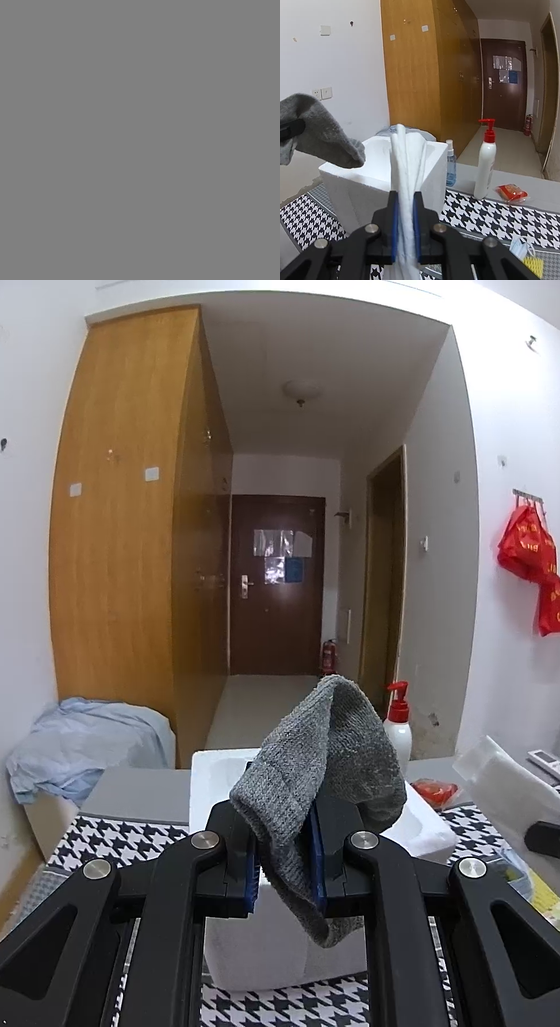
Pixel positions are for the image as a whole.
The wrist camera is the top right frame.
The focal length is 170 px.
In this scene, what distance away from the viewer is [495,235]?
0.277 m

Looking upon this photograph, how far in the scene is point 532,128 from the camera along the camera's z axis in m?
2.941

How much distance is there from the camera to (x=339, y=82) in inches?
45.96

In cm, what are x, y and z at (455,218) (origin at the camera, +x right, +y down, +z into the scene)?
(8.1, 17.2, 33.8)

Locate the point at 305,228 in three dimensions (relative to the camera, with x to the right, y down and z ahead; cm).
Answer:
(-27.0, 20.9, 28.5)

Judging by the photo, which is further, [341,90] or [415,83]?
[415,83]

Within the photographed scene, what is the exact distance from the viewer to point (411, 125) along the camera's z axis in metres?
1.689

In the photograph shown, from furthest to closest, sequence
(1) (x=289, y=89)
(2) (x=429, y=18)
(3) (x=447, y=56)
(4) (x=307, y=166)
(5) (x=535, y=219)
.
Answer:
(3) (x=447, y=56), (2) (x=429, y=18), (4) (x=307, y=166), (1) (x=289, y=89), (5) (x=535, y=219)

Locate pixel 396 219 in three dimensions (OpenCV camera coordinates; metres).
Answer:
(-0.012, 0.042, 0.081)

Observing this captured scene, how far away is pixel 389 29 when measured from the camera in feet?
4.641

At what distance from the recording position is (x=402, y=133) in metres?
0.136

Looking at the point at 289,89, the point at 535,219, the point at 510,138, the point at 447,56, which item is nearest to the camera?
the point at 535,219

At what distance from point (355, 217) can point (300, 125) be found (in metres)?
0.174

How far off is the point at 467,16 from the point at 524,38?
152.3 cm

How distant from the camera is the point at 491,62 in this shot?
3180 mm

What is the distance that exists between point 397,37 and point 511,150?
2.294 m

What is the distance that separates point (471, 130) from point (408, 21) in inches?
81.81

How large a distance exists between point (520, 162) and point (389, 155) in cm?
226.7

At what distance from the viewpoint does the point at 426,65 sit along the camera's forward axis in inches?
54.70

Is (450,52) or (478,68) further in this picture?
(478,68)

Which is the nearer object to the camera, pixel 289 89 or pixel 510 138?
pixel 289 89

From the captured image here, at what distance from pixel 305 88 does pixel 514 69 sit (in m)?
3.700

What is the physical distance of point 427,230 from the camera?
72mm
